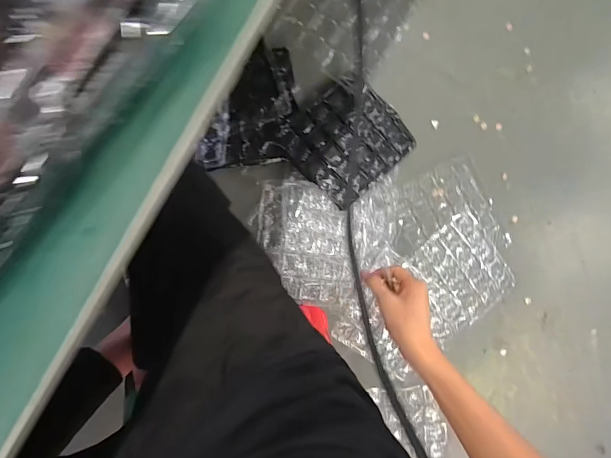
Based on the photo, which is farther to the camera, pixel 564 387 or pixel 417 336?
pixel 564 387

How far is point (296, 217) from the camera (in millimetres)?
897

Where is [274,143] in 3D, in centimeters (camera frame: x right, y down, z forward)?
(-7.6, -21.1, 90.0)

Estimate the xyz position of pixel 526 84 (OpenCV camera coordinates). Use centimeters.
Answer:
(58.6, -38.6, 99.2)

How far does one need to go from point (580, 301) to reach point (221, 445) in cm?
108.2

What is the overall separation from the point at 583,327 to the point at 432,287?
47.1cm

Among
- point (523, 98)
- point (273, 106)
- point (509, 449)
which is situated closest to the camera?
point (509, 449)

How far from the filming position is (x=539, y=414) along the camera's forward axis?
0.984 metres

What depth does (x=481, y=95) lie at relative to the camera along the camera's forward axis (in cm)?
100.9

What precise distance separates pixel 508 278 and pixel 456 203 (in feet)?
0.810

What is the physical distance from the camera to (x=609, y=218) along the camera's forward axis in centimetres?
106.0

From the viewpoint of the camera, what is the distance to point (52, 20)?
0.130 meters

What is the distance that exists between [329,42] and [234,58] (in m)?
0.817

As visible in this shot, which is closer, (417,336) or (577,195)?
(417,336)

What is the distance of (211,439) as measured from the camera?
0.354 meters

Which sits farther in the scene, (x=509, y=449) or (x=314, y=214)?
(x=314, y=214)

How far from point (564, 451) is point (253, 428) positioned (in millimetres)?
1026

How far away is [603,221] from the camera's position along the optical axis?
3.464 ft

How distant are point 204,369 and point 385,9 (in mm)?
943

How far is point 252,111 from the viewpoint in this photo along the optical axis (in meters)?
0.883

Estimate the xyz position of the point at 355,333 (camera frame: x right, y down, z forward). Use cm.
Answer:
(12.1, 25.5, 89.5)

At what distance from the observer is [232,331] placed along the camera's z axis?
0.406 m

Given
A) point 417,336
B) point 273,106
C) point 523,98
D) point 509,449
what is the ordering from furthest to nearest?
point 523,98 > point 273,106 > point 417,336 > point 509,449
